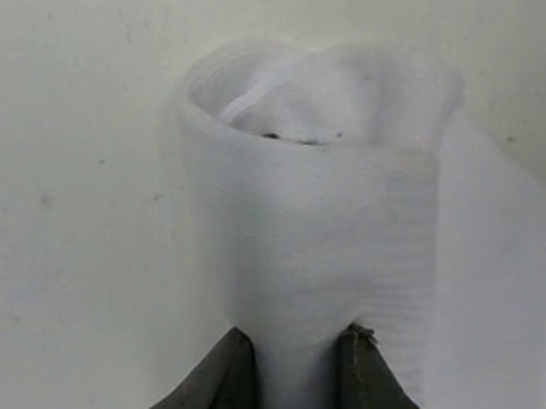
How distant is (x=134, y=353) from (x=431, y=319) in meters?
0.063

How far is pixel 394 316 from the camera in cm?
14.9

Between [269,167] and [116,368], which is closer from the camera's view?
[269,167]

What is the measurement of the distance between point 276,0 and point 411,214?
0.047 m

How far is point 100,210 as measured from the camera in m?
0.154

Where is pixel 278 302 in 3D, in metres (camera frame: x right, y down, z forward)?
(0.001, 0.017, 0.136)

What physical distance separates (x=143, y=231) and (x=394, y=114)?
5.5 cm

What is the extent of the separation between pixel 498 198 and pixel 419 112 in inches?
1.05

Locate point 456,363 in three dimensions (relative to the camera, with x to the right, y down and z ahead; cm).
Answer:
(4.0, 3.5, 16.4)

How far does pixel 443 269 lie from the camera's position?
15.7cm

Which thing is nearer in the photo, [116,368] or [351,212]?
[351,212]

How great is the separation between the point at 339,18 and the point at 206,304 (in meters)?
0.063

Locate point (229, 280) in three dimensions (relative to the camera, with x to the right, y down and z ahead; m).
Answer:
(-0.008, 0.015, 0.148)

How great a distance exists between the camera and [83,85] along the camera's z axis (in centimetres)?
14.8

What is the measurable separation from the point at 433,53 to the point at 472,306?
5.3 centimetres

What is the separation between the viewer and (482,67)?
0.153 m

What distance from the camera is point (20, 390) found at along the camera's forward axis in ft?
0.532

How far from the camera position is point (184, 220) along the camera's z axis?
0.156 m

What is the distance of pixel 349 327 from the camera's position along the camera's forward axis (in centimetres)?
14.4

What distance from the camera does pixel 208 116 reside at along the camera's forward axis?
147mm
